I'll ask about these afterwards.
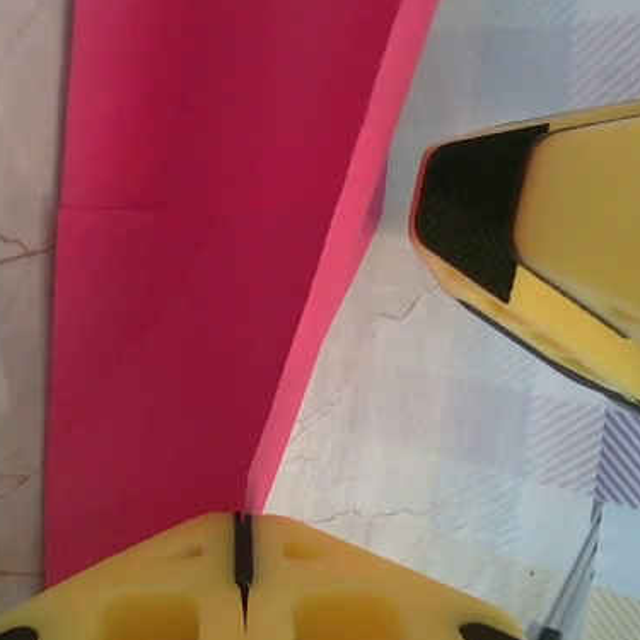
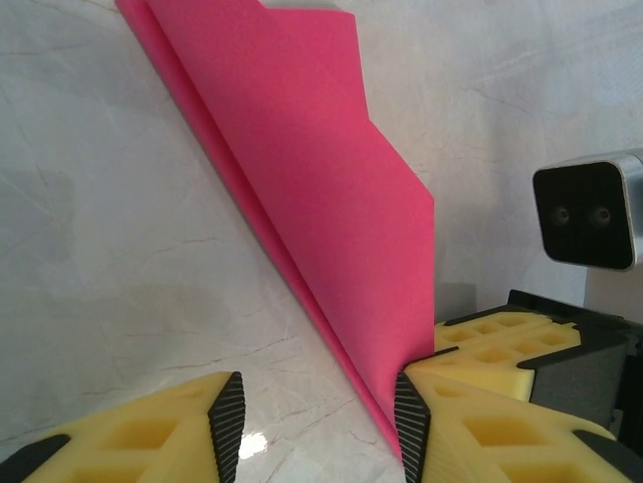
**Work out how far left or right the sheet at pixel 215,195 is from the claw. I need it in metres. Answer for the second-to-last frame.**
left: 0.004m

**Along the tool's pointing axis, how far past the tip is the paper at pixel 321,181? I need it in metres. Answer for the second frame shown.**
0.039m

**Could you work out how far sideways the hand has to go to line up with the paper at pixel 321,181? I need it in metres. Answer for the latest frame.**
right: 0.001m

